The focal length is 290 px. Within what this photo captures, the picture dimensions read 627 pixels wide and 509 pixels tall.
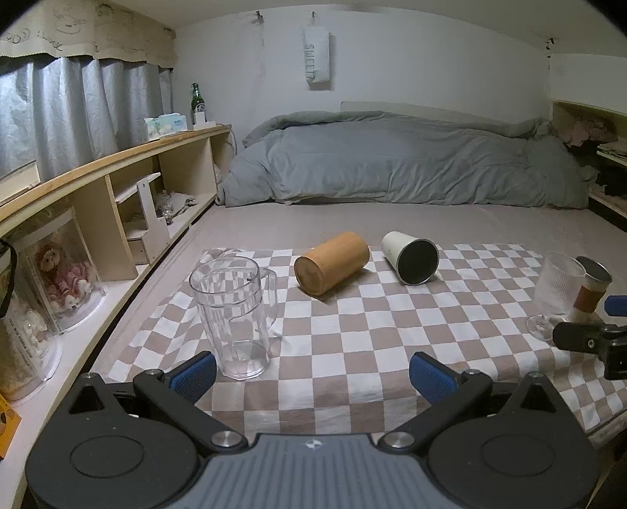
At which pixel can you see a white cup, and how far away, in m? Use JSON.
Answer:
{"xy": [411, 256], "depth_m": 0.475}

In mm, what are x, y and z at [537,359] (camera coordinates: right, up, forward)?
(320, -106, 318)

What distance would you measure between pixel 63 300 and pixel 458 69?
188.7 centimetres

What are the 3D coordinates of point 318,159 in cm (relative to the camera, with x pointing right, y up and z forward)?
(1.9, 49.2, 107.1)

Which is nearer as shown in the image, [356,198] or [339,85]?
[356,198]

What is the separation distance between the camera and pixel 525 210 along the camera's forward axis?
1.049m

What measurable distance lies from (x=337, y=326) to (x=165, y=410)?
0.350 m

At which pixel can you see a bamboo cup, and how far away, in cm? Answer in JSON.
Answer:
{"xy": [332, 261], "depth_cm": 45.7}

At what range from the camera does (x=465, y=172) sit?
110.1 centimetres

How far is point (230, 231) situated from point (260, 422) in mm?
689

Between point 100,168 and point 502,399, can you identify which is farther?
point 100,168

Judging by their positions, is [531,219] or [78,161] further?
[531,219]

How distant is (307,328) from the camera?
1.348 ft

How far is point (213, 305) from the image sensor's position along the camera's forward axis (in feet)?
0.919

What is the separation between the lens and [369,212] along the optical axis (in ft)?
3.356

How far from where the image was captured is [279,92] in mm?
1220

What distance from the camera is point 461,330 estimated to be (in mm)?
385

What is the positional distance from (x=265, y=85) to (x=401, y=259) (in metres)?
1.260

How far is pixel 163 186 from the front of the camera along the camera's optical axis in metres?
1.140
